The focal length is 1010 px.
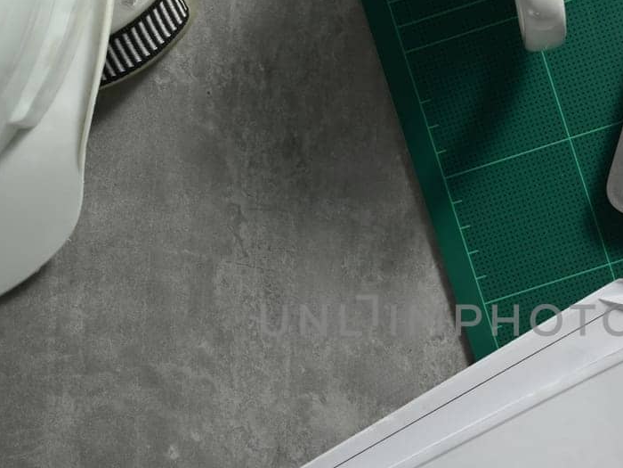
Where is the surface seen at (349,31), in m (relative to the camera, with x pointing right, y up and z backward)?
(0.02, 0.12, -0.64)

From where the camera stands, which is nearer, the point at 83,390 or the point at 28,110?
the point at 28,110

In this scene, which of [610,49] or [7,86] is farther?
[610,49]

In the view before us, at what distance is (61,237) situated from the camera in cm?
62

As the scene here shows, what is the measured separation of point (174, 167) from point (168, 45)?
7 centimetres

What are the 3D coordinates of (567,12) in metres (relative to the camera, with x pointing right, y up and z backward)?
(0.16, 0.14, -0.62)

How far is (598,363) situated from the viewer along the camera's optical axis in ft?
1.77

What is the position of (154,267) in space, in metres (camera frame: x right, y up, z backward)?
(-0.09, -0.02, -0.64)

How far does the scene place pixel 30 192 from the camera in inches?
23.7

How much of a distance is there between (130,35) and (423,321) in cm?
24

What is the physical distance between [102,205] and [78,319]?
0.07 m

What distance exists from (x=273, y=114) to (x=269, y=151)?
23 mm

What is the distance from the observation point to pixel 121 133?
65 cm

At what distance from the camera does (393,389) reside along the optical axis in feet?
2.01

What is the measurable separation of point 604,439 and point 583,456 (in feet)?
0.05

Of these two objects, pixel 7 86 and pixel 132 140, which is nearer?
pixel 7 86

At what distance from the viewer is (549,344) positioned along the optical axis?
569 mm

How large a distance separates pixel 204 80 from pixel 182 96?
0.7 inches

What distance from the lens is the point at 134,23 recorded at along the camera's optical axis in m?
0.63

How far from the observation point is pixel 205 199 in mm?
643

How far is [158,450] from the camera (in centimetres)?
63
